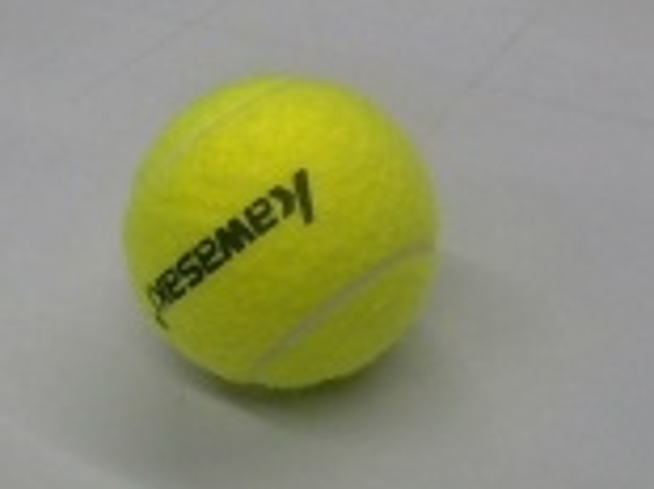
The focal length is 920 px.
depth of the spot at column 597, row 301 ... 22.7 cm
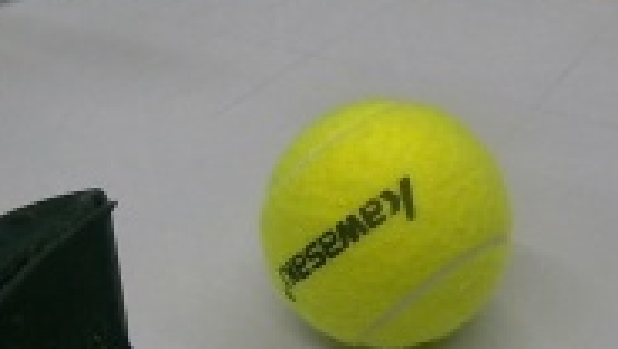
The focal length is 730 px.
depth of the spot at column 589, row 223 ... 23.9 cm
